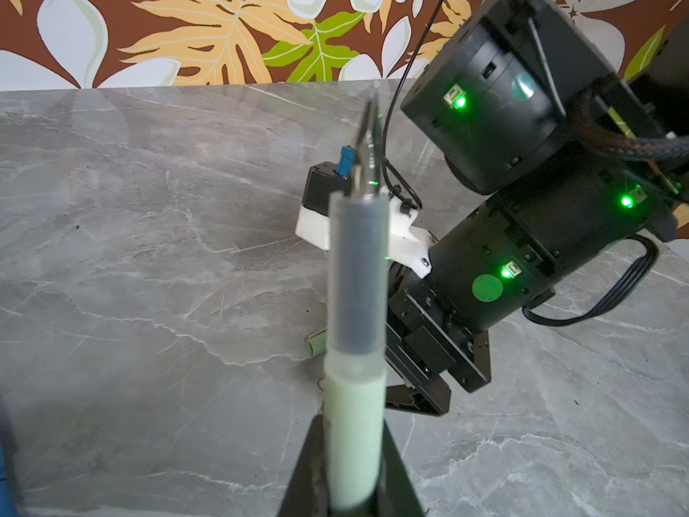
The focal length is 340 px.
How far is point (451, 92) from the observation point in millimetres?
139

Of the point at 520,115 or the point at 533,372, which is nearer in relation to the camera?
the point at 520,115

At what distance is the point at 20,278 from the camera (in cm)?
26.1

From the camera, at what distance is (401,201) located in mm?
210

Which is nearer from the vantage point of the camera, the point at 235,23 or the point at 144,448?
the point at 144,448

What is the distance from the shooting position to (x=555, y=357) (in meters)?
0.341

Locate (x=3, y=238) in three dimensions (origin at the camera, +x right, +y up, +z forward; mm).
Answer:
(-276, 15, 276)

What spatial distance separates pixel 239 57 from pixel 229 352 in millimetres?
424

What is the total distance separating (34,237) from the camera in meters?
0.283

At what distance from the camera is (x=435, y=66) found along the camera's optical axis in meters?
0.146

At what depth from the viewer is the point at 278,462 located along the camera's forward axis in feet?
0.756

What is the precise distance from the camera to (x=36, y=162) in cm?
33.0

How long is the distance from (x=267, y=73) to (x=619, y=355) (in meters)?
0.589

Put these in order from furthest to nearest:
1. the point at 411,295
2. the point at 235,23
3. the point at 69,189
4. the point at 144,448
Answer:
the point at 235,23
the point at 69,189
the point at 144,448
the point at 411,295

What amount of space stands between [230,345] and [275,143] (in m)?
0.271

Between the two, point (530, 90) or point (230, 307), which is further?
point (230, 307)

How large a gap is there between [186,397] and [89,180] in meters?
0.235

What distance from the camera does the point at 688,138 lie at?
11.5 cm

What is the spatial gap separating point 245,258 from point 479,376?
22.5cm

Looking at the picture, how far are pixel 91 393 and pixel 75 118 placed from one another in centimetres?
31.0

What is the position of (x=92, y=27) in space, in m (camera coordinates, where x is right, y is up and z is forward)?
(-0.293, 0.251, 0.387)

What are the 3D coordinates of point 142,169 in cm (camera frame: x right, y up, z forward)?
(-21.4, 8.9, 35.9)

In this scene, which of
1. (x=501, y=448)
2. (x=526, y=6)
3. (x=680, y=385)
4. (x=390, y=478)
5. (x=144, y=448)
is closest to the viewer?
(x=390, y=478)
